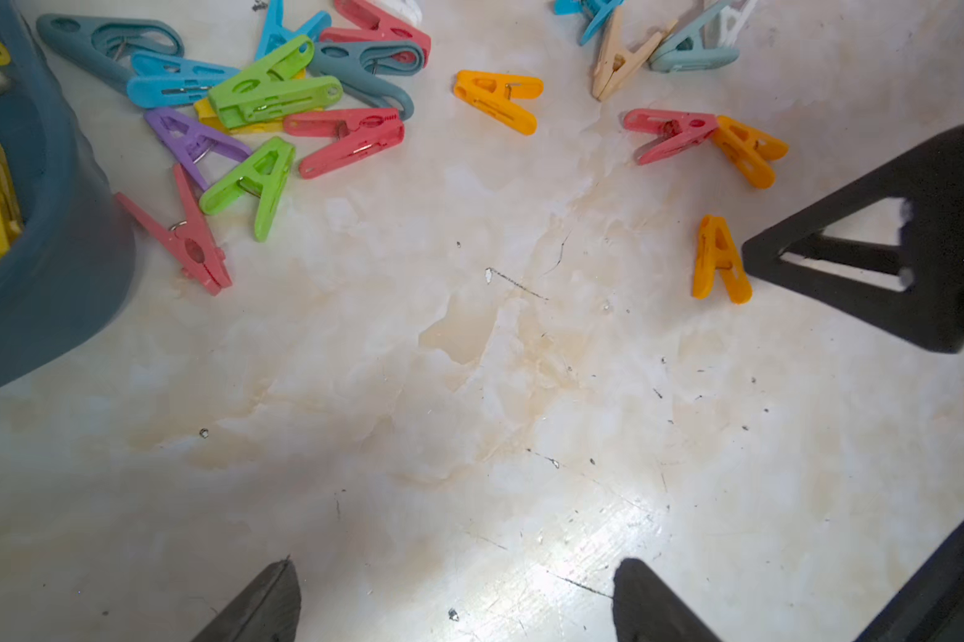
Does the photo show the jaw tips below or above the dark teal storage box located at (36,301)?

below

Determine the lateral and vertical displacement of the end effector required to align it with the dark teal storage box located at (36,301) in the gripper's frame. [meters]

left: 0.122 / up: 0.047

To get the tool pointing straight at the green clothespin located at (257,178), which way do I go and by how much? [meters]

left: 0.085 / up: 0.072

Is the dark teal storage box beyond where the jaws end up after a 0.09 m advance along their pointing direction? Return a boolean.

false

